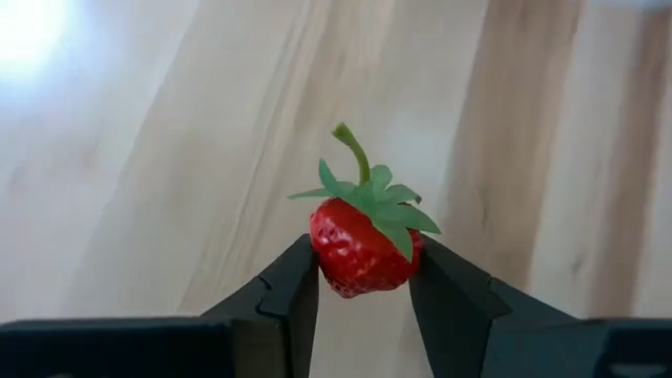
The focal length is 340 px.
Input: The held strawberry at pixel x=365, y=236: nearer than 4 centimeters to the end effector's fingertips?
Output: Yep.
